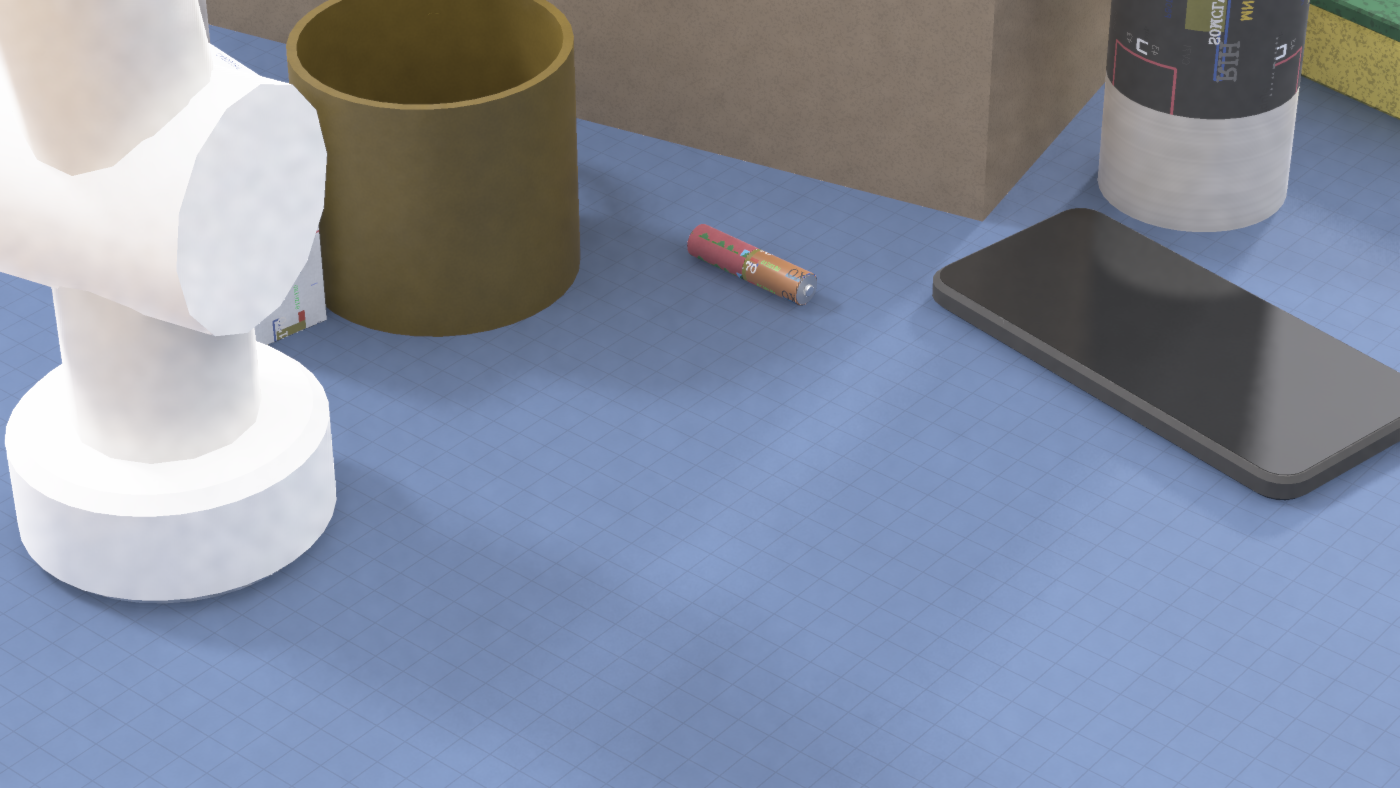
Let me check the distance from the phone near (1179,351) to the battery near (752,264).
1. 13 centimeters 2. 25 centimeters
1
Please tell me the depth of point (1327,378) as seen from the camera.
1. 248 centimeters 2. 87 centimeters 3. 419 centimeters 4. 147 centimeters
2
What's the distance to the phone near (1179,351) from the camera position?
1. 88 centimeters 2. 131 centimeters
1
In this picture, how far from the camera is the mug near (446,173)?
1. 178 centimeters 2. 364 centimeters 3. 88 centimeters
3
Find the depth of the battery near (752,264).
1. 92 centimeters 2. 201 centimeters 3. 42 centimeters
1
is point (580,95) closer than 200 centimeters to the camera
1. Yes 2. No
1
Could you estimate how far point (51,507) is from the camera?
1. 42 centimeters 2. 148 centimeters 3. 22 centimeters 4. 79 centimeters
4
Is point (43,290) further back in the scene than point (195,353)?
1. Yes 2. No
1
